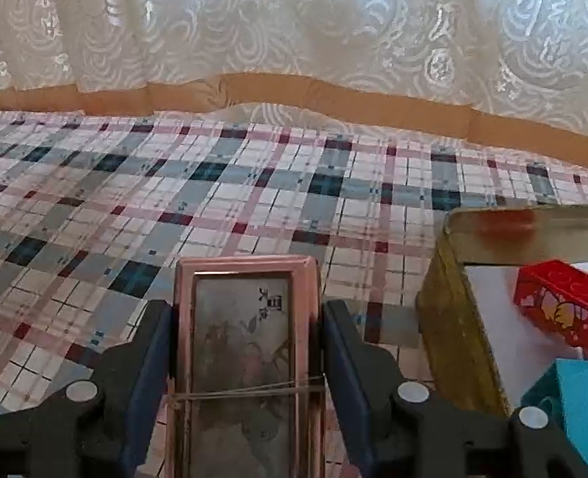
Question: Point to the open gold tin box.
Answer: (444, 313)

Question: What is the distance between the red block at (580, 306) and the surface at (220, 382), measured point to point? [millimeters] Leave out the unit.
Answer: 146

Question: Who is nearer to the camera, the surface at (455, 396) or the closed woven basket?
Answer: Not in view

Question: Is a copper-framed rectangular case visible? Reply YES or NO.
Answer: YES

